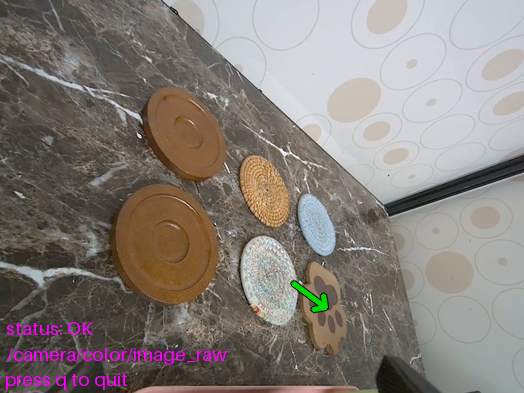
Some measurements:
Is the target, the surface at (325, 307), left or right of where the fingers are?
right

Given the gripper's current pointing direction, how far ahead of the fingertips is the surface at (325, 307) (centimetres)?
25.9 centimetres

